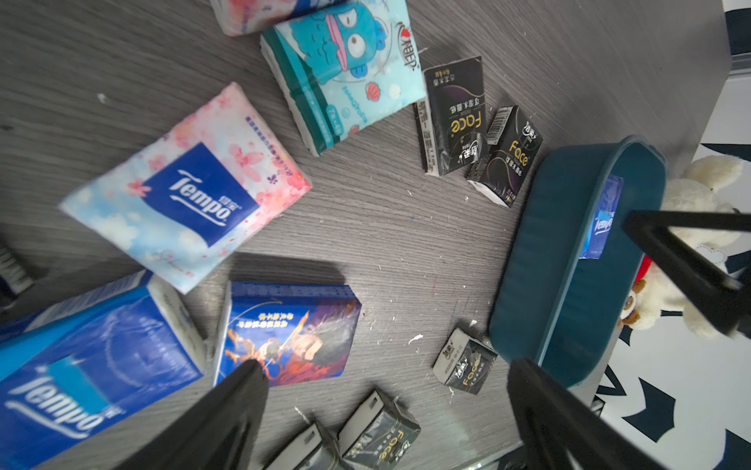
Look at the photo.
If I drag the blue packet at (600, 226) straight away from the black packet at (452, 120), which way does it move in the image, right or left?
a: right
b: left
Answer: a
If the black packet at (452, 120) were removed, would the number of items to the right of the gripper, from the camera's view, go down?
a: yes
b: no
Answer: a
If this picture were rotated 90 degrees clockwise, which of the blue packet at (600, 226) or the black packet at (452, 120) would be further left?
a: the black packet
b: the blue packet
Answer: b
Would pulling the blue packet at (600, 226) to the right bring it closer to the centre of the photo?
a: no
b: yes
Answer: a
